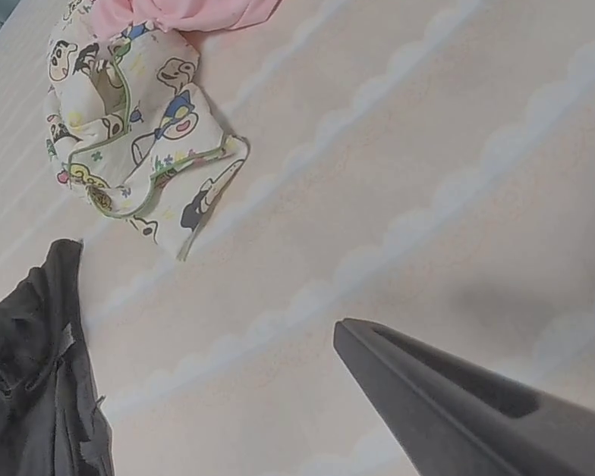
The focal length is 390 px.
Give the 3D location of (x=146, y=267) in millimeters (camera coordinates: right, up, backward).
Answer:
(-108, -25, -278)

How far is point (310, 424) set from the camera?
0.195m

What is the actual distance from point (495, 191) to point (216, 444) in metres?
0.186

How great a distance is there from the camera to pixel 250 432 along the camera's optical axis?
207mm

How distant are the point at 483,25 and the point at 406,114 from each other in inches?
2.55

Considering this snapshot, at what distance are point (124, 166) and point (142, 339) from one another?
12.5cm

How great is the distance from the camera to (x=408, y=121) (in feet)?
0.685

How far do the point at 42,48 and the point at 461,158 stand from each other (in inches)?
28.98

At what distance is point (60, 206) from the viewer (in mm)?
368

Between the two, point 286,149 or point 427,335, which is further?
point 286,149

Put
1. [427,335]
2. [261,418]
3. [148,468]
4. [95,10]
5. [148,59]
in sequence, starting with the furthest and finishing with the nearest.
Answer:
[95,10], [148,59], [148,468], [261,418], [427,335]

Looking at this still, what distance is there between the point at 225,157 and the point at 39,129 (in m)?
0.384

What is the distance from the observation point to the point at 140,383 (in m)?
0.250

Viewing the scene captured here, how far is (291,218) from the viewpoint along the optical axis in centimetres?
23.1

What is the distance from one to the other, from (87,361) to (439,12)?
339mm

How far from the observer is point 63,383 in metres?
0.270

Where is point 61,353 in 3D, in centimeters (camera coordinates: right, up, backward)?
(-18.4, -10.6, -28.7)

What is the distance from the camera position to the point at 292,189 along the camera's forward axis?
0.772ft

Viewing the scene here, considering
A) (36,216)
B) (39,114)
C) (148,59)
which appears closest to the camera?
(148,59)

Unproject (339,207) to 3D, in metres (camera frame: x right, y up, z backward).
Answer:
(0.022, 0.016, -0.217)

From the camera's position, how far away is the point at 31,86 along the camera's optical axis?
1.772 ft

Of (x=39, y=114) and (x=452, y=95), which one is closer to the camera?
(x=452, y=95)

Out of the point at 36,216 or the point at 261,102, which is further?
the point at 36,216
